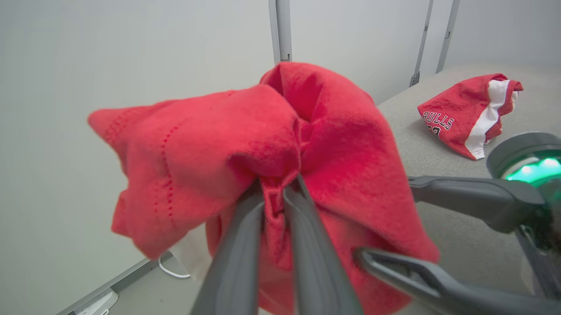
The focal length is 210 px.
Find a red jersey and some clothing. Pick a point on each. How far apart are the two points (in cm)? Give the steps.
Red jersey: at (469, 109), depth ≈ 39.0 cm
Clothing: at (210, 153), depth ≈ 6.9 cm
Offset in the image plane ≈ 38.5 cm
Depth offset = 39.0 - 6.9 = 32.1 cm
Distance = √(offset in the image plane² + depth offset²) = √(38.5² + 32.1²) = 50.1 cm
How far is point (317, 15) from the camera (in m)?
0.693
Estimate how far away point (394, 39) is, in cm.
106.0
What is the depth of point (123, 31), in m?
0.400
